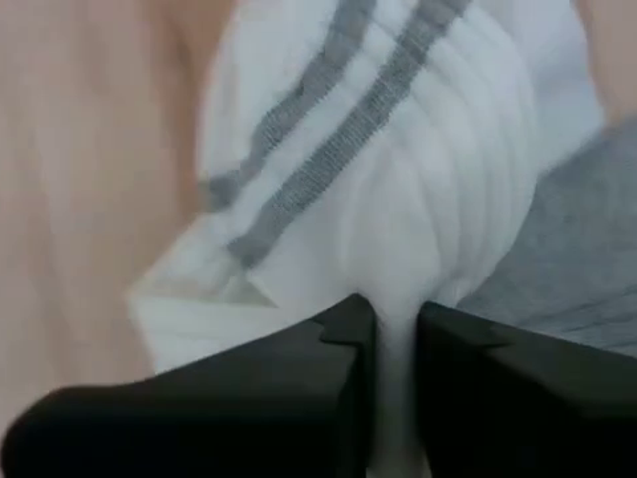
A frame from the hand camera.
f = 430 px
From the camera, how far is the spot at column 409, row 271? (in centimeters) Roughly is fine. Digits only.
10
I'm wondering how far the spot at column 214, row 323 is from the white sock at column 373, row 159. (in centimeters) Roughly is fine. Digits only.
6
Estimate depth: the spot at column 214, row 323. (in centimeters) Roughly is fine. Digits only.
12
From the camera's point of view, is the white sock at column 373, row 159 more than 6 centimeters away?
Yes
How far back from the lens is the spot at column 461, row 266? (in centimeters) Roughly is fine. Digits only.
11
